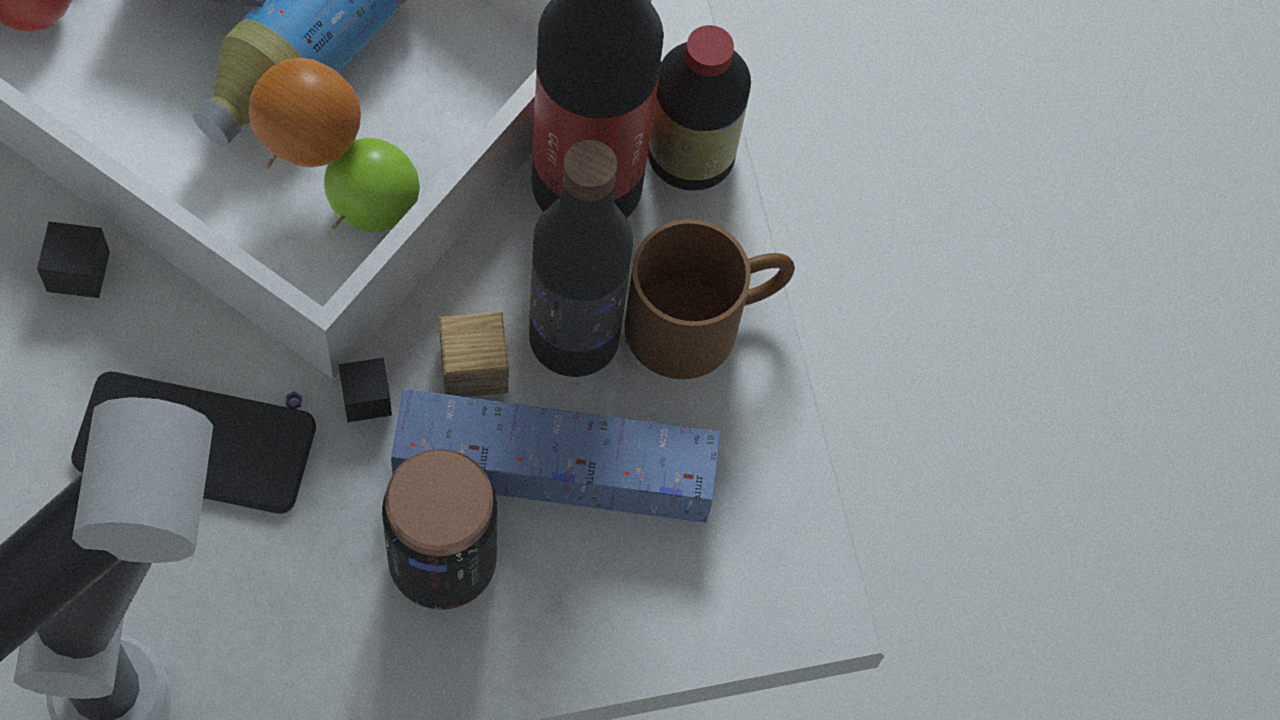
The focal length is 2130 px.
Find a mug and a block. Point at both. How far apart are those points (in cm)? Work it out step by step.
Mug: pixel (693, 289), depth ≈ 142.1 cm
Block: pixel (474, 354), depth ≈ 135.1 cm
Gap in the image plane ≈ 14.7 cm
Depth gap = 142.1 - 135.1 = 7.0 cm
Total distance = sqrt(gap in the image plane^2 + depth gap^2) = sqrt(14.7^2 + 7.0^2) = 16.3 cm
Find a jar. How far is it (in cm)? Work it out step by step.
Location: (440, 529)
Edges: (384, 529), (496, 529)
Size in the image = 496 - 384 = 112 px
True size ≈ 6.5 cm
Distance = focal length * true size / size in the image = 2130 * 6.5 / 112 = 123.6 cm
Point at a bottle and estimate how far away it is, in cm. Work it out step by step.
Location: (580, 267)
Edges: (532, 255), (630, 261)
Size in the image = sqrt((630 - 532)^2 + (261 - 255)^2) = 98 px
True size ≈ 5.8 cm
Distance = focal length * true size / size in the image = 2130 * 5.8 / 98 = 126.1 cm
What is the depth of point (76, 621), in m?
1.064
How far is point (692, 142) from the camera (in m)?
1.397
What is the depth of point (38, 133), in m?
1.370
